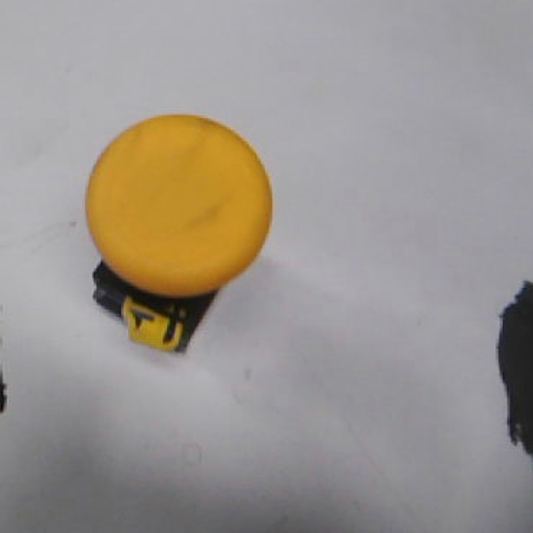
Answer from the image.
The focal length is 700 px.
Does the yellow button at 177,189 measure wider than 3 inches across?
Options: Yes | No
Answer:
No
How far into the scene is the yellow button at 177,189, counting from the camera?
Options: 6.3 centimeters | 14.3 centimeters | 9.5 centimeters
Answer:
14.3 centimeters
